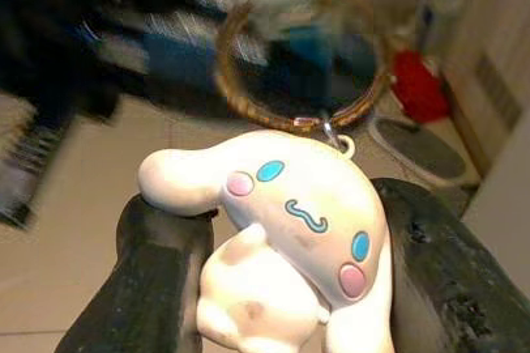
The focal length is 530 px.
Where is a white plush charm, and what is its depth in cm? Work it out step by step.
Pixel: (307, 262)
Opposite edges: (201, 287), (389, 248)
Apparent size = √((389 - 201)² + (287 - 248)²) = 192 px
Physical size ≈ 3.0 cm
Distance from the camera = focal length × physical size / apparent size = 530 × 3.0 / 192 = 8.3 cm
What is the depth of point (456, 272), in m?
0.068
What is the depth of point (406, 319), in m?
0.075
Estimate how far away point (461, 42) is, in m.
1.127
